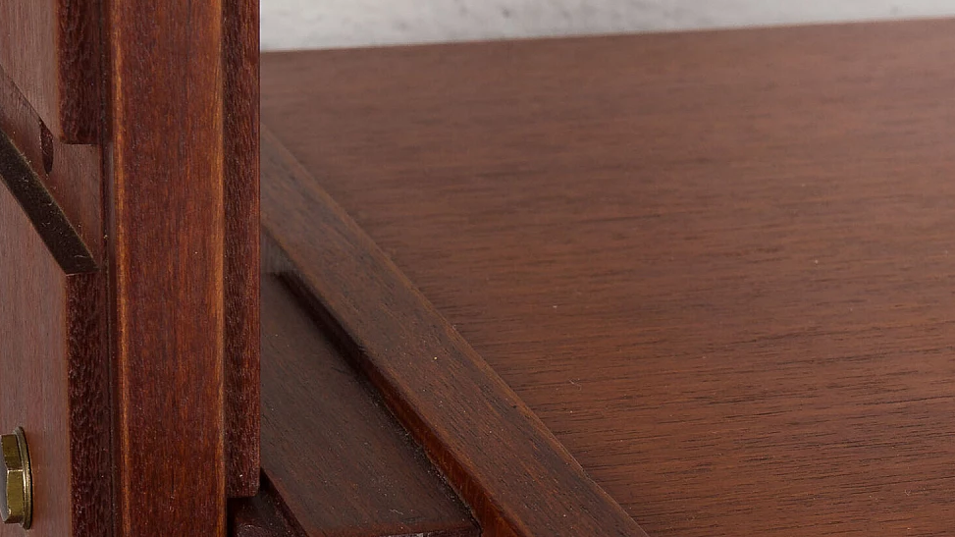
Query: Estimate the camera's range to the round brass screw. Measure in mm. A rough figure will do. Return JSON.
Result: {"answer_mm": 306}
